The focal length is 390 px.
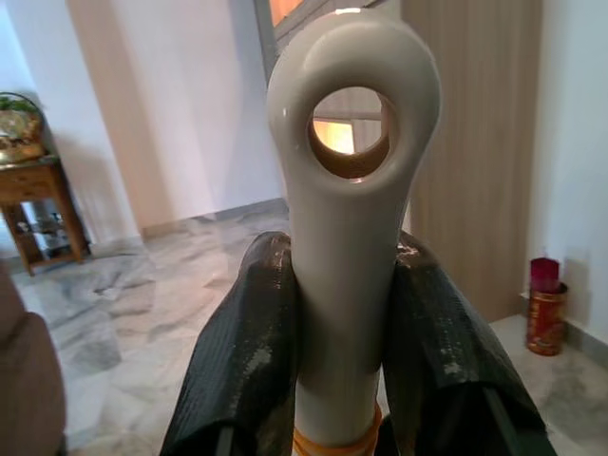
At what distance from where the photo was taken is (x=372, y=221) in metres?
0.065

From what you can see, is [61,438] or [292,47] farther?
[61,438]

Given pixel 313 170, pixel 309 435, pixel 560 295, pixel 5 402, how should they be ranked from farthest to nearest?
pixel 560 295 → pixel 5 402 → pixel 309 435 → pixel 313 170

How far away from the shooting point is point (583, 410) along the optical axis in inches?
37.81

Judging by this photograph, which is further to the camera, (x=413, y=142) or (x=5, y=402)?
(x=5, y=402)

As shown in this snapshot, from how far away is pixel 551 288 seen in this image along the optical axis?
1.075m

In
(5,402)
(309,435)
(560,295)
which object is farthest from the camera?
(560,295)

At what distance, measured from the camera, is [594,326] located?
1086mm

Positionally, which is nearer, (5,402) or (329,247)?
(329,247)

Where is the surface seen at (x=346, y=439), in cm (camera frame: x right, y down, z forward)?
(0.9, 5.2, 9.3)

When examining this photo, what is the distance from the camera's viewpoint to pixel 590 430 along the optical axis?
91.7cm

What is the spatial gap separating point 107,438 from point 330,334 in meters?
1.274

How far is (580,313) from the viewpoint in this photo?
111.9 centimetres

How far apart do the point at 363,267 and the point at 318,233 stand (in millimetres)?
10

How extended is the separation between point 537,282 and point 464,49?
677 millimetres

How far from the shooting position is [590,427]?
926mm

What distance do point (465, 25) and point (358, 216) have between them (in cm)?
113.6

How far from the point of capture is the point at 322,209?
2.57 inches

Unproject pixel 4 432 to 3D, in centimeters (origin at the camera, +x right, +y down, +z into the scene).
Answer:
(-66.6, 45.1, 83.8)

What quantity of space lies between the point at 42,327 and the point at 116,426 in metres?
0.363

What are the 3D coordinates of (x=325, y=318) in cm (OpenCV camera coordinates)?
(0.3, 1.8, 7.4)

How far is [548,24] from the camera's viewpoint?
3.423ft

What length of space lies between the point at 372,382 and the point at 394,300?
0.085ft
